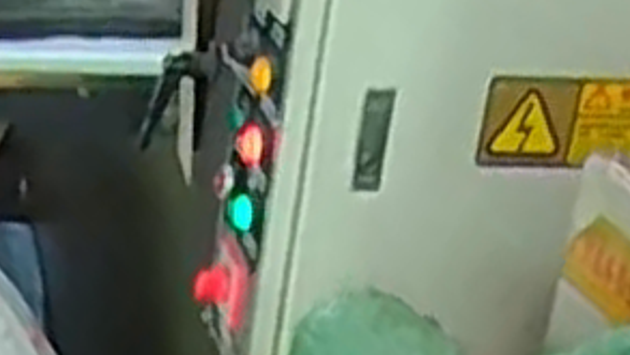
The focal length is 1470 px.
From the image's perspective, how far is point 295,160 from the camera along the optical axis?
3.771 ft

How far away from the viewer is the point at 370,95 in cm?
113.6

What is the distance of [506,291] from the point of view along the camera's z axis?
1219mm

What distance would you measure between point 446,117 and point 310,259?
15.6cm

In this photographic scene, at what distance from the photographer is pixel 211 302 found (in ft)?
4.232

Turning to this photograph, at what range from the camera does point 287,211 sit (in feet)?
3.828

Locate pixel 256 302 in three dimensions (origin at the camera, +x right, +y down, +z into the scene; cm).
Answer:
(-4.8, 10.3, 121.6)

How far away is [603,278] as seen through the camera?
78.7cm

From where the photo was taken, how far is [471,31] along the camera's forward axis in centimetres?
113.5

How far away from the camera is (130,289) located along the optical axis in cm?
207.7

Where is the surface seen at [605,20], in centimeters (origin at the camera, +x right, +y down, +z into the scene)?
(22.3, -12.2, 115.2)

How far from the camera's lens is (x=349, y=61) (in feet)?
3.673

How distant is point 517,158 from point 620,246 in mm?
421

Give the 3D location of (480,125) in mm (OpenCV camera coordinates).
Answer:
(130, -41, 1170)

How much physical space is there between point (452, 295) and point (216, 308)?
0.705 ft

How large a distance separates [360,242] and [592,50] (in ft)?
0.771
